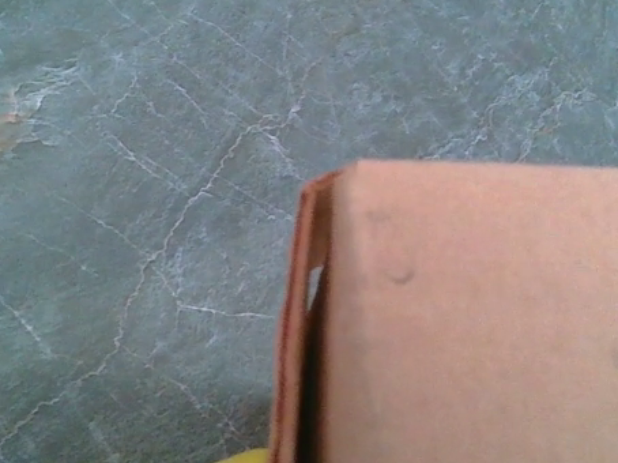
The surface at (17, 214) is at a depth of 11.6 cm.
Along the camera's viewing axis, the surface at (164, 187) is 13.3 cm out.
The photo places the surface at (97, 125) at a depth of 13.1 cm.
